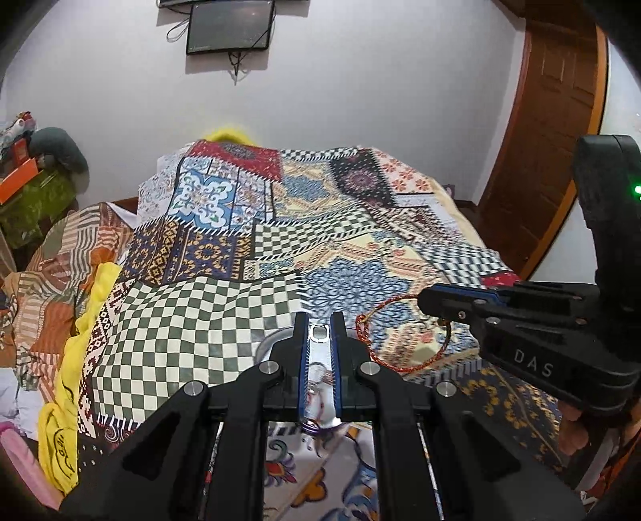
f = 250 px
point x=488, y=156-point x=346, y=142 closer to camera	Point x=346, y=142.
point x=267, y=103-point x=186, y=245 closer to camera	Point x=186, y=245.
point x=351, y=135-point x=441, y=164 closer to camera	Point x=351, y=135.
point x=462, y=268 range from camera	0.32 metres.
